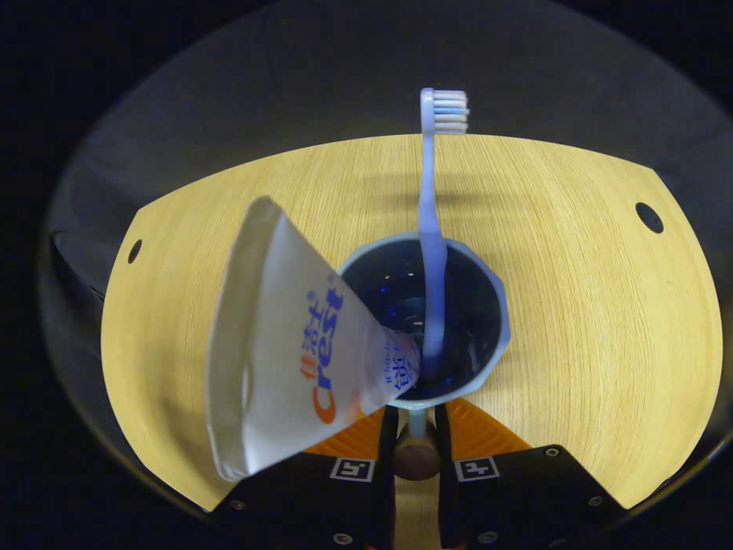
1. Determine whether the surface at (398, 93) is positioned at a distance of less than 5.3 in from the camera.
no
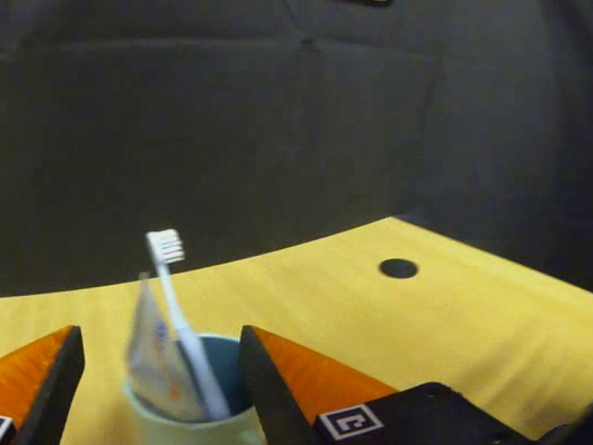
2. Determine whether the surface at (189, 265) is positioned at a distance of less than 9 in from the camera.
no
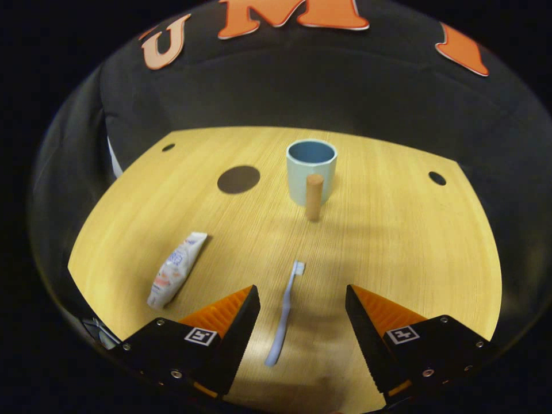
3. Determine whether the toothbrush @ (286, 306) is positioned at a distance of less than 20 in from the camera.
yes
